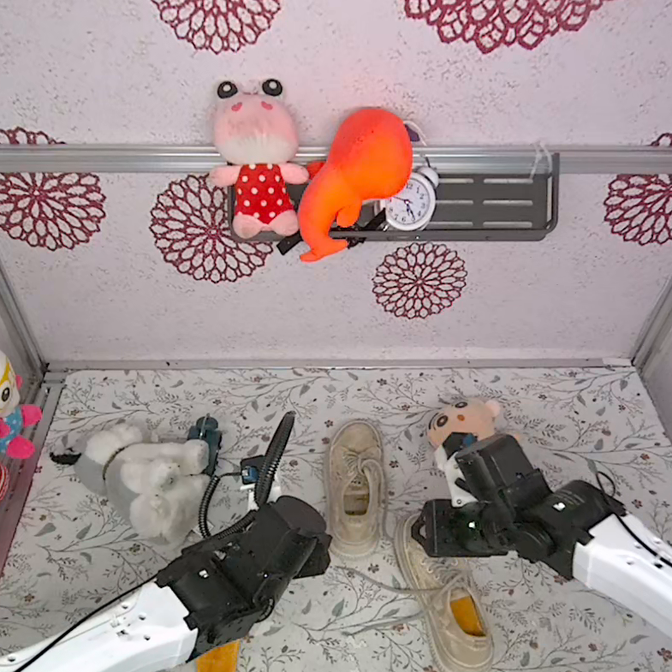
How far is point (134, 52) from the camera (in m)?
0.847
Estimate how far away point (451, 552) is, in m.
0.730
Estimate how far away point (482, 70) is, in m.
0.872
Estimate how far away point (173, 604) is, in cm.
54.6
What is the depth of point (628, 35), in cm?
83.4
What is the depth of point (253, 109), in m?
0.837
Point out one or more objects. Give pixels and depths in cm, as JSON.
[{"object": "pink frog plush red dress", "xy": [258, 129], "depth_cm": 83.5}, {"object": "white alarm clock", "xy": [413, 209], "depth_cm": 91.9}, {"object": "orange plush toy", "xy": [368, 159], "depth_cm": 84.3}, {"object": "teal handheld device", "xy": [205, 429], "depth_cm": 102.3}]
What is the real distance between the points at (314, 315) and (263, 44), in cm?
47.4
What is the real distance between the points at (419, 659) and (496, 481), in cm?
36.0
